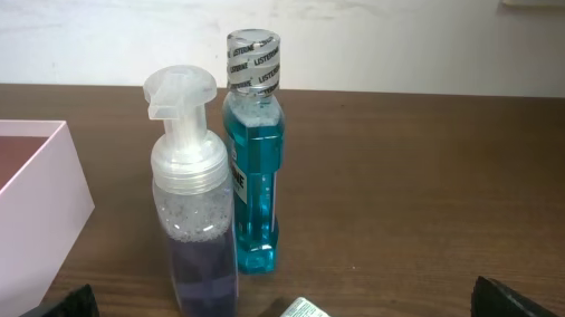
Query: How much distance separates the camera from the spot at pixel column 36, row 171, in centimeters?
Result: 25.0
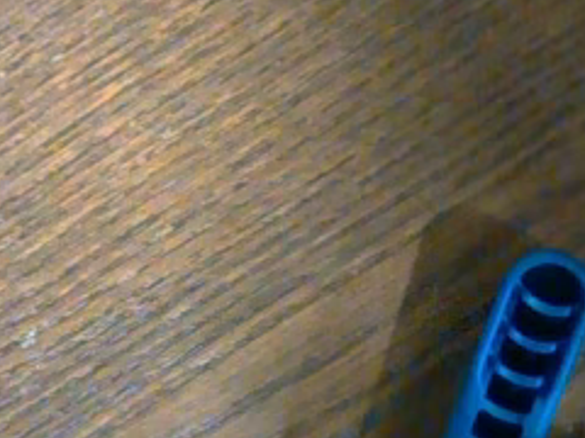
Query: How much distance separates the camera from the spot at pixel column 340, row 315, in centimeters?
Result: 10.2
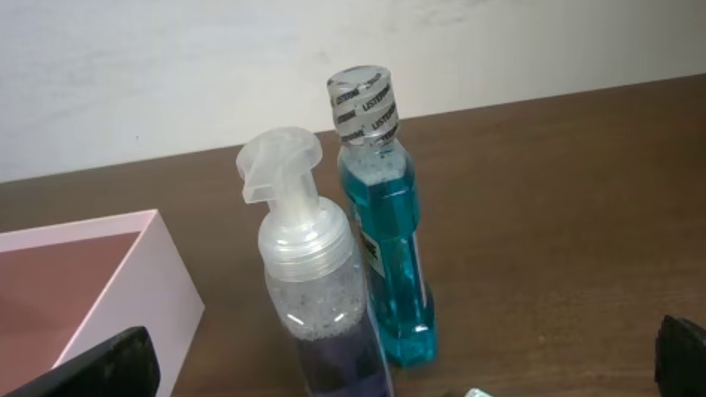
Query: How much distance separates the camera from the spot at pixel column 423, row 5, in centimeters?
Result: 54.8
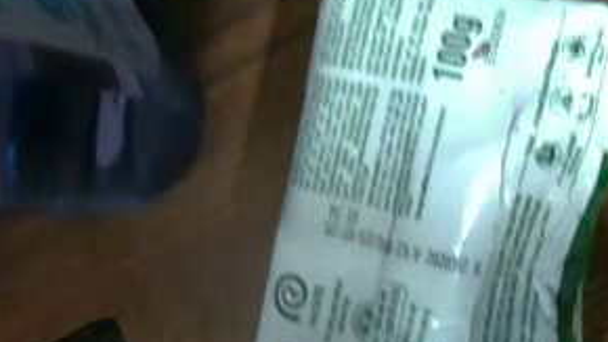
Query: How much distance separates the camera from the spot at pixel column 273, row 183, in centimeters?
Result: 15.2
